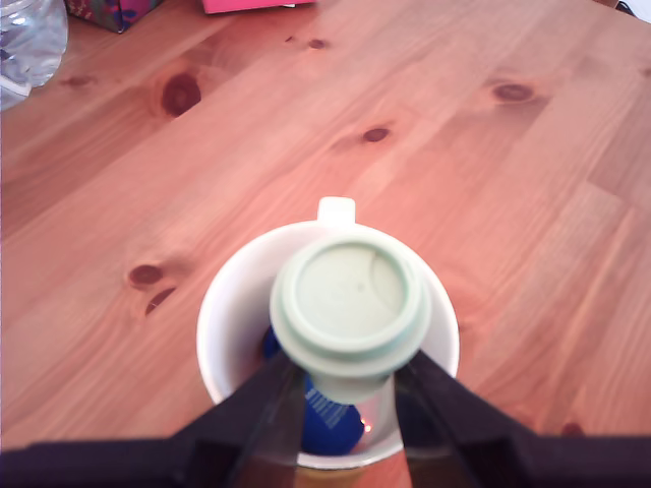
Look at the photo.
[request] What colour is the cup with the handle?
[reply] The cup is white.
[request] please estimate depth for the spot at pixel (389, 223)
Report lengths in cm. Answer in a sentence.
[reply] From the lens, the spot at pixel (389, 223) is about 26.0 centimetres away.
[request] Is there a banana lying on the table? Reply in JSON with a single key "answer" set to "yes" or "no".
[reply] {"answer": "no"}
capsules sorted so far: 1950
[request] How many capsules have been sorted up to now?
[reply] 1950 capsules
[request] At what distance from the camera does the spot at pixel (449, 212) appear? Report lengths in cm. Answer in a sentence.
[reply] From the lens, the spot at pixel (449, 212) is about 26.5 centimetres away.
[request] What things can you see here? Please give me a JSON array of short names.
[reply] ["wooden table", "white cup", "pale green capsule", "dark blue object", "black gripper fingers", "clear plastic object", "pink object", "patterned box"]
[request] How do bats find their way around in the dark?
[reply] Many bats use echolocation, making high-pitched calls and listening for the echoes.
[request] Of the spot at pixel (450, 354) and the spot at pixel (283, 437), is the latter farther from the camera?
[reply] no
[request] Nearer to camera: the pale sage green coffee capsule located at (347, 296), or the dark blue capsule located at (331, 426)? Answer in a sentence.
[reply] Comparing the pale sage green coffee capsule located at (347, 296) and the dark blue capsule located at (331, 426), the smaller distance from the camera belongs to the pale sage green coffee capsule.
